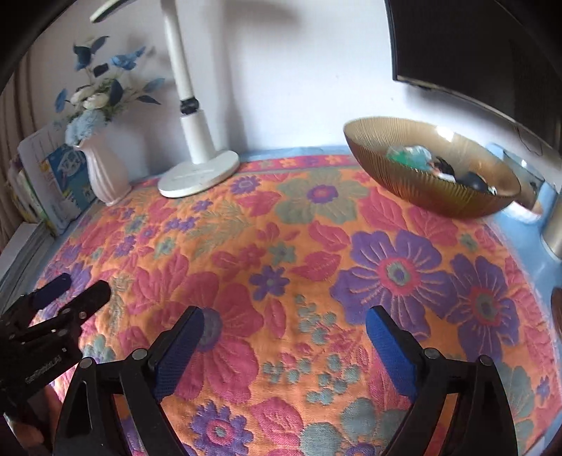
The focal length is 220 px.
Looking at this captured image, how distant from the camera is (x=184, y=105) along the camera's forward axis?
0.951 ft

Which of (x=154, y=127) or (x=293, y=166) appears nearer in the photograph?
(x=293, y=166)

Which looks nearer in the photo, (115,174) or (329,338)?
(329,338)

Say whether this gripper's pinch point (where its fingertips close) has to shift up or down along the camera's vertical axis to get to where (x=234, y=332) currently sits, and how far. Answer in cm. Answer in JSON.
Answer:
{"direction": "down", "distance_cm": 2.4}

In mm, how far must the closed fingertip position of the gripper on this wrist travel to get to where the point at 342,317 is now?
45

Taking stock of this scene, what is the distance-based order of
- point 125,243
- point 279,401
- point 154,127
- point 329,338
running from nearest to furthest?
point 279,401 → point 329,338 → point 125,243 → point 154,127

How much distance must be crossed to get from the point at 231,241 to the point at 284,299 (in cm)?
9.1

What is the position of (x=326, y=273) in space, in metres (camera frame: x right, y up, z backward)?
(0.035, -0.020, -0.175)

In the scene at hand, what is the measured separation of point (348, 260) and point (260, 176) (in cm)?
20.4

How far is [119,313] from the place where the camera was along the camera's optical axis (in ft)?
0.54

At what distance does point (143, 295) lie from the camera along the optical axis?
177 millimetres

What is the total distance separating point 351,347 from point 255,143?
0.43 meters

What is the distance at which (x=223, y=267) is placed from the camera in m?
0.19

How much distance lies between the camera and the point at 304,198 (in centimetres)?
26.1

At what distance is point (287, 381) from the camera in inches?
4.61

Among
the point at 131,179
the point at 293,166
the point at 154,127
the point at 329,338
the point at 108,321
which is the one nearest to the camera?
the point at 329,338

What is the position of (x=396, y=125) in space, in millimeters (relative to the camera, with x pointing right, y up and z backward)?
(203, 222, -305)

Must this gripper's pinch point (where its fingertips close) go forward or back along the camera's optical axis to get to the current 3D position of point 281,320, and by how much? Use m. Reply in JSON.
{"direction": "forward", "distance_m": 0.020}

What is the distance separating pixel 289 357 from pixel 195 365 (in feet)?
0.22

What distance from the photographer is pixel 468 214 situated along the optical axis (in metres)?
0.17

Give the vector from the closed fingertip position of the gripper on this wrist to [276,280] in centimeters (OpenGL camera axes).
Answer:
(-0.6, 1.1, -4.8)

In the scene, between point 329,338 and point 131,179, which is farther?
point 131,179

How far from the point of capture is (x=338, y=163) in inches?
12.75

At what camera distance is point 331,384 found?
0.11 m

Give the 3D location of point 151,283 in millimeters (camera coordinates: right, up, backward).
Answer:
(-133, -35, -187)

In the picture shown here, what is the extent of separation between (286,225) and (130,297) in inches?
7.19

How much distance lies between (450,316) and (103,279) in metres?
0.36
